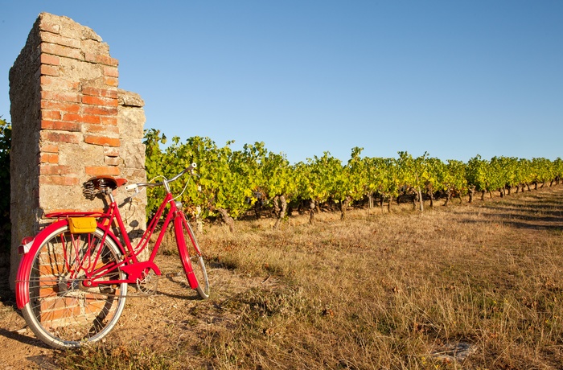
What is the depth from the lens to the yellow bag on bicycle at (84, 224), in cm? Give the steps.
Opposite edges: (68, 225), (97, 224)
True size across the view: about 23.7 cm
Apparent size = sqrt((97 - 68)^2 + (225 - 224)^2) = 29 px
Focal length: about 380 px
Depth = focal length * true size / apparent size = 380 * 23.7 / 29 = 310.6 cm
